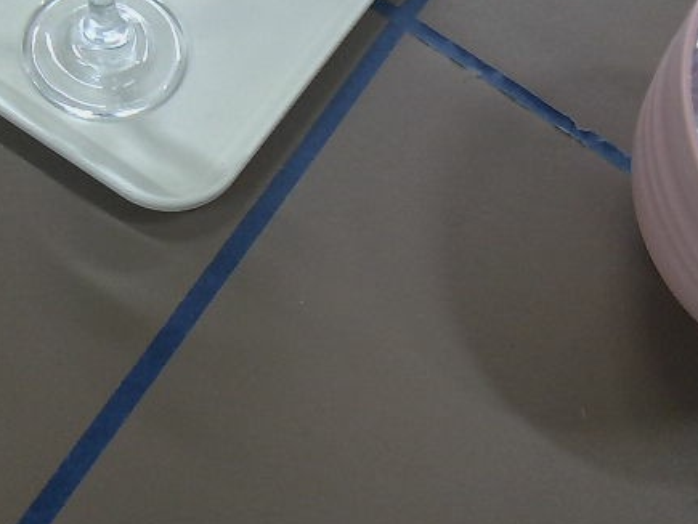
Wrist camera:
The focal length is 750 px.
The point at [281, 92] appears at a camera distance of 343 mm.
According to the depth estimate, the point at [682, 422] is 332 mm from the camera.
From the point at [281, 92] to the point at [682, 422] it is 232 mm.
